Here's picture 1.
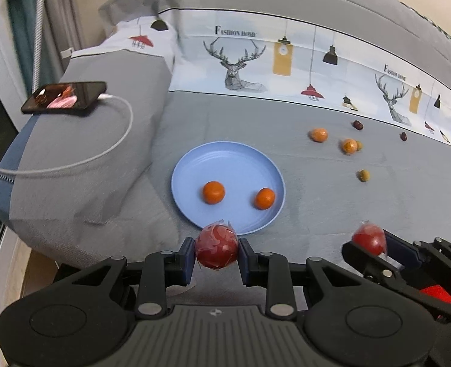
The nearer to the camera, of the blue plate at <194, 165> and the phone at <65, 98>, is the phone.
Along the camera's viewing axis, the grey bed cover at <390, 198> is 429mm out.
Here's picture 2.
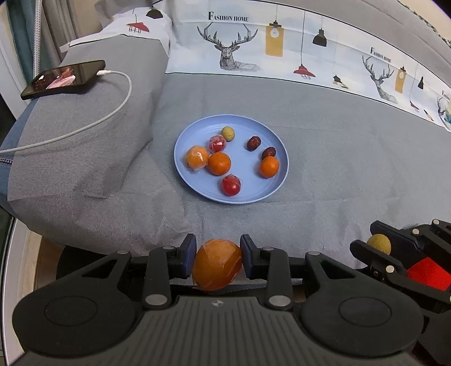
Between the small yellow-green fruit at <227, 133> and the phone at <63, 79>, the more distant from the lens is the small yellow-green fruit.
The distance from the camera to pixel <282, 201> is 336mm.
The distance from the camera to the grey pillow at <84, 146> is 206mm.
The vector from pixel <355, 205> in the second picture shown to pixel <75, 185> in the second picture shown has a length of 442mm.
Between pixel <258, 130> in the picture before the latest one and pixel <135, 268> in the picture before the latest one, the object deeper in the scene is pixel <258, 130> in the picture before the latest one.
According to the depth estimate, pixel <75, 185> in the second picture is 185mm from the camera.
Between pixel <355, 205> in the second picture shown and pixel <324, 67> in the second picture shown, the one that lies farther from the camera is pixel <324, 67> in the second picture shown.
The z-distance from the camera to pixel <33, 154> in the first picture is 215mm.
